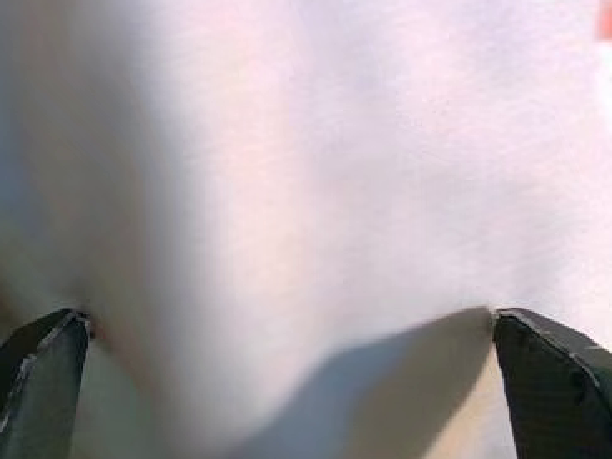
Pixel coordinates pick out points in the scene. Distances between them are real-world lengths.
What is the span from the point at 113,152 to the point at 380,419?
5.7 cm

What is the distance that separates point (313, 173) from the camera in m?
0.095

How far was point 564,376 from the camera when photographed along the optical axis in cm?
9.1

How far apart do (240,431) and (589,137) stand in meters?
0.075

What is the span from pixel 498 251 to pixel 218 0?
2.25 inches

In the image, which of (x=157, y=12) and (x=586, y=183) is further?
(x=586, y=183)

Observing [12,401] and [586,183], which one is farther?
[586,183]

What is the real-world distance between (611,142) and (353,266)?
2.22 inches

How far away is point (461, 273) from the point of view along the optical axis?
10.6cm

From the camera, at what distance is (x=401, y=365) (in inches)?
4.14

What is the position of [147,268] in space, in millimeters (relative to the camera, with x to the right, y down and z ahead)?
(-23, 6, 96)

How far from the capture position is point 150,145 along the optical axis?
85mm

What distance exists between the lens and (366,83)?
100 mm

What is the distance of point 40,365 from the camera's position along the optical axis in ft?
0.278

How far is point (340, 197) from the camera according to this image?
9.7 centimetres

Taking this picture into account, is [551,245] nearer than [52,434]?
No

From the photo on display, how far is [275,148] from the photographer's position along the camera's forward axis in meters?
0.092

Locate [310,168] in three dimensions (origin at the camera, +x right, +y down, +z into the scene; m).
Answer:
(0.000, -0.008, 0.095)

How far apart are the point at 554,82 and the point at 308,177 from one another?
48 mm

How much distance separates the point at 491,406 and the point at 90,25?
8.9cm

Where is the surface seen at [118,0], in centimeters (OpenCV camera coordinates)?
(-2.3, -2.8, 8.1)
